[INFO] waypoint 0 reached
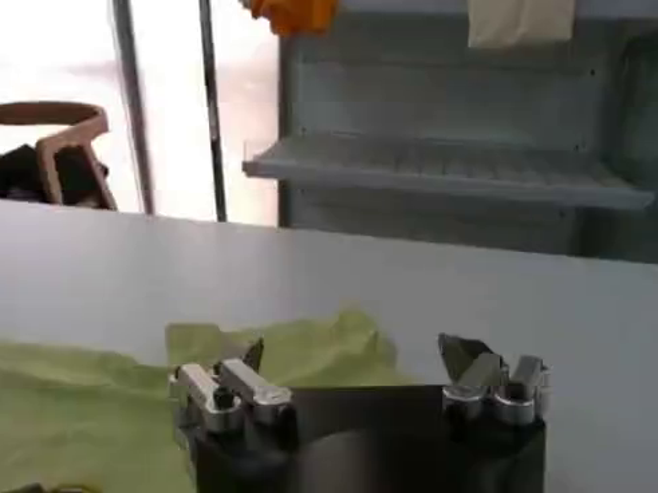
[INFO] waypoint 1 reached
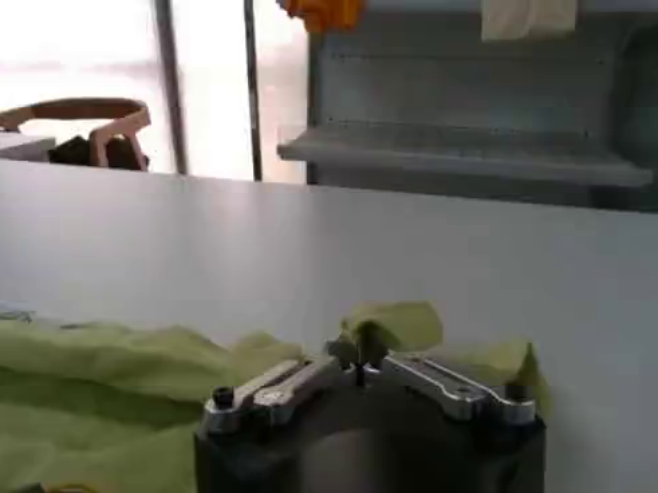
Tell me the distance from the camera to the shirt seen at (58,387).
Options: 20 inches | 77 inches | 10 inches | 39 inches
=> 10 inches
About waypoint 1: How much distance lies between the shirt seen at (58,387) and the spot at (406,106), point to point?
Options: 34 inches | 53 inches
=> 53 inches
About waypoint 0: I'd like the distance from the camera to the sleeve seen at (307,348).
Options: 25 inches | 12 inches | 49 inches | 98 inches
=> 12 inches
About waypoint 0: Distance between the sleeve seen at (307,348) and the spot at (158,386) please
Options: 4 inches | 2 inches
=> 4 inches
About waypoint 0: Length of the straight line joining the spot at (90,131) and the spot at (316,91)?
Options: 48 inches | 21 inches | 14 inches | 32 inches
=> 32 inches
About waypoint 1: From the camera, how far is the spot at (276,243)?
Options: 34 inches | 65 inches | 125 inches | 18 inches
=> 18 inches
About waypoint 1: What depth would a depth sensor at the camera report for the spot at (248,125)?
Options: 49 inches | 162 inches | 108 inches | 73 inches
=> 73 inches
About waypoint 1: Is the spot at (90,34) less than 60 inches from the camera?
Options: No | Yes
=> No
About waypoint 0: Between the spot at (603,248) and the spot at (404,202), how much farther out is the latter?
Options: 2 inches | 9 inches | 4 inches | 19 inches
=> 9 inches
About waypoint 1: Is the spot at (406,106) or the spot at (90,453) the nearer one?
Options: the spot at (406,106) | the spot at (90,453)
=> the spot at (90,453)
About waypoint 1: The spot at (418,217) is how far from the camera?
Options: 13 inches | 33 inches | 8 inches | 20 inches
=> 20 inches
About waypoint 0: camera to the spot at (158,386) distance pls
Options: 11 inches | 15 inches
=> 11 inches
